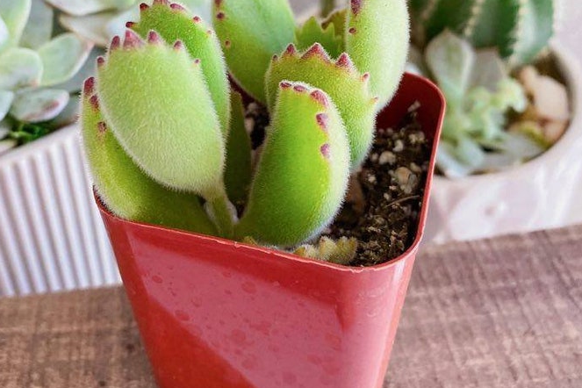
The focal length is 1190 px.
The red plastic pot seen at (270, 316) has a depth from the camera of 0.22m.
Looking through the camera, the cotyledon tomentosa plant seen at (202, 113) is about 0.21m away.
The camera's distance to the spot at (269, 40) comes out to 0.23m.
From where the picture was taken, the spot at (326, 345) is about 0.22m away.
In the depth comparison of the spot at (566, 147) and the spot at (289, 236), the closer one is the spot at (289, 236).
